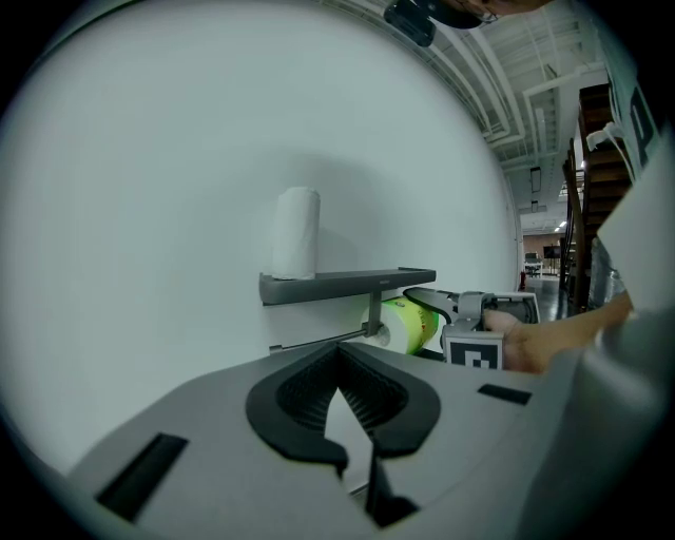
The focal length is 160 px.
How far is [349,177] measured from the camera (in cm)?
27.2

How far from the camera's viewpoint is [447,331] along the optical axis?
13.0 cm

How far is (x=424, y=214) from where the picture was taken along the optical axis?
37.7cm

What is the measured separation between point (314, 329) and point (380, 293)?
12.7cm

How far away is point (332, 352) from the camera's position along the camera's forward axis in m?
0.096

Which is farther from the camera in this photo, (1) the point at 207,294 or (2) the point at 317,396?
(1) the point at 207,294

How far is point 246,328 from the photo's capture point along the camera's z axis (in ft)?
0.690

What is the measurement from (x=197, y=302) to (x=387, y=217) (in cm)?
36.6

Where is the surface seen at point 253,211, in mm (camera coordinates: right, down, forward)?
(-119, -83, 206)

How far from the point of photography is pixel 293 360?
80 mm

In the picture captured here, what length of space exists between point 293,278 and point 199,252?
14.3cm

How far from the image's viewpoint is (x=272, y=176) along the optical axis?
0.699 ft

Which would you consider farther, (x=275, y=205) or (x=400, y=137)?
(x=400, y=137)

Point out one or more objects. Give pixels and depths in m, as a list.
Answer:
- shelf [348,284]: 0.175 m
- green roll [410,322]: 0.197 m

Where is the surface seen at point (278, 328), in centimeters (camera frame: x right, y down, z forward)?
(-9.1, 9.4, 23.2)

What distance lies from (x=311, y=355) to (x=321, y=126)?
35.4 centimetres

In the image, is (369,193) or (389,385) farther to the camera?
(369,193)

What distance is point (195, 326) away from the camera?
0.175m
